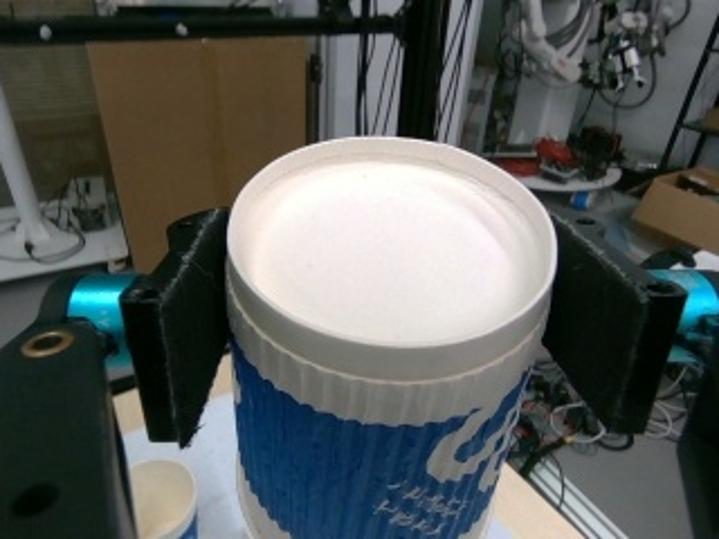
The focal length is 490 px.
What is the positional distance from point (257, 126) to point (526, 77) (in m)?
1.720

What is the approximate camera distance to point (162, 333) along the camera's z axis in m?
0.074

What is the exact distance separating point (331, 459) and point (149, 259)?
2007 mm

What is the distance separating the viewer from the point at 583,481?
1.289 meters

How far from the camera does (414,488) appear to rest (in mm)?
88

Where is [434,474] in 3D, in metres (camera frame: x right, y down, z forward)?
(0.013, 0.037, 0.088)

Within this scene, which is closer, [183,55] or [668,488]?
[668,488]

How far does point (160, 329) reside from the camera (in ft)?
0.241

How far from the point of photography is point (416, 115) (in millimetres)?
1256

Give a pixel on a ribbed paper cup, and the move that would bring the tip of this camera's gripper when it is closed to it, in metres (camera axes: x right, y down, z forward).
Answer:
(383, 371), offset (-0.001, 0.010, -0.037)

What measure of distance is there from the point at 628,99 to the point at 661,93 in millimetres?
197

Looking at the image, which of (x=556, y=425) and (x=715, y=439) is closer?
(x=715, y=439)

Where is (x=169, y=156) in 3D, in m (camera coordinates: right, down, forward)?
(-0.695, -0.415, 1.755)

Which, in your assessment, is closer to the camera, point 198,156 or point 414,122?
point 414,122

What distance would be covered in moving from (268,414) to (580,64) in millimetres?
3032

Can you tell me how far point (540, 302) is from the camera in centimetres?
8.4

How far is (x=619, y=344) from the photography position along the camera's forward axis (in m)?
0.081

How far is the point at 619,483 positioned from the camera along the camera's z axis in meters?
1.290
